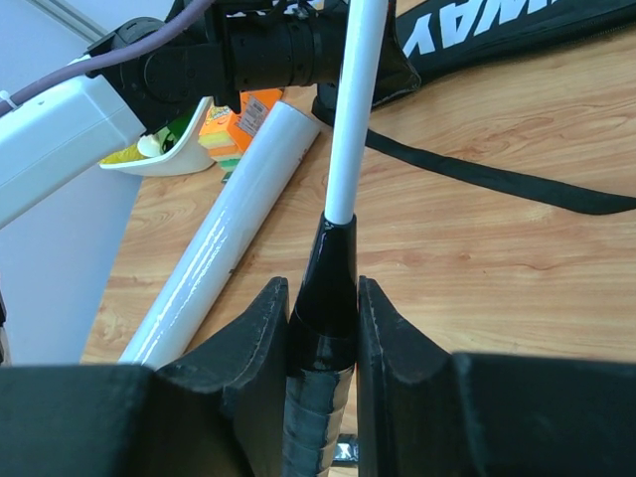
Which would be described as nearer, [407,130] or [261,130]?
[407,130]

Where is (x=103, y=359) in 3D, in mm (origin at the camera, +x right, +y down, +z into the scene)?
(-352, 199, 700)

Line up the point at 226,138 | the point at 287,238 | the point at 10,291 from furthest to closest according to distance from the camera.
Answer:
the point at 10,291
the point at 226,138
the point at 287,238

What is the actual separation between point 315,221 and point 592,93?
28.6 cm

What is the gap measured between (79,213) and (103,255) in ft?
0.308

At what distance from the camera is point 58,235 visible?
0.791 meters

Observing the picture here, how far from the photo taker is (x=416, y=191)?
41.1cm

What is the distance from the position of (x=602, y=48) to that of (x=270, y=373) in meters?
0.392

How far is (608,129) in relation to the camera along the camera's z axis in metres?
0.316

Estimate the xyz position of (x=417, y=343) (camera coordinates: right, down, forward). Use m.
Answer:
(0.021, 0.022, 0.087)

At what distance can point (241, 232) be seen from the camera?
1.695 feet

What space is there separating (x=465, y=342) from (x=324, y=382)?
9.58 inches

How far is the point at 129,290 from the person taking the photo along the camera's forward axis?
73.0 centimetres

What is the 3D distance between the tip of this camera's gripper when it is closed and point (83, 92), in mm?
222

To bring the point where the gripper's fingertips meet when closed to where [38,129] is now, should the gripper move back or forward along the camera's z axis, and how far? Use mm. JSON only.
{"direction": "forward", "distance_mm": 123}

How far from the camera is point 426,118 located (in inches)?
17.14

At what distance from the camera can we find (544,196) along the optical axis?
0.327m

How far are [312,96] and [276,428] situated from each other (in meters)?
0.532

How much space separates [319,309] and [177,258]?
1.946 feet

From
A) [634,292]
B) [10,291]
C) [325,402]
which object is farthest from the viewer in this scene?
[10,291]

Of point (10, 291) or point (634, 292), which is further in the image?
point (10, 291)

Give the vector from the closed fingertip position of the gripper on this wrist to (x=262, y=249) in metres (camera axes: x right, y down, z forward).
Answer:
(-0.063, -0.003, 0.383)

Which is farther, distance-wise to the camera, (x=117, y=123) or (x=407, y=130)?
(x=407, y=130)

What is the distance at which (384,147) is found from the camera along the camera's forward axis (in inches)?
18.03

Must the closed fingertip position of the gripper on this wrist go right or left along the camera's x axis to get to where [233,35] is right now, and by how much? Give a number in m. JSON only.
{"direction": "left", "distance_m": 0.056}

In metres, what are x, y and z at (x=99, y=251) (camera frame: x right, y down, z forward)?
(-0.432, 0.027, 0.844)

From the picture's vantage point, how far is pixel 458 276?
35.1 cm
